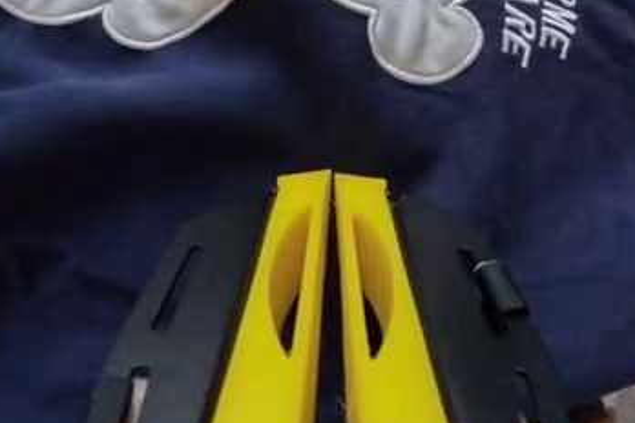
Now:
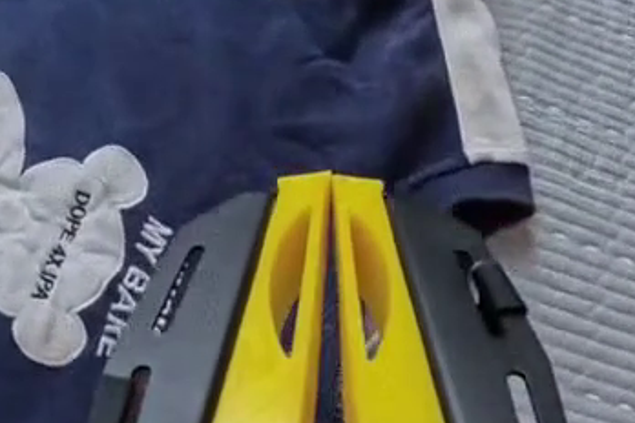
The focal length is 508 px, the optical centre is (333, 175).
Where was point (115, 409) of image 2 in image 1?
on the gripper
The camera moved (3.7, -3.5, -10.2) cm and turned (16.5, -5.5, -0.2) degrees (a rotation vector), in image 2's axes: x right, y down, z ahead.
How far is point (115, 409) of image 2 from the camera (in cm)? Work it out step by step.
Match in image 1: it moves with the camera, so can't triangulate
Estimated depth ≈ 6.5 cm
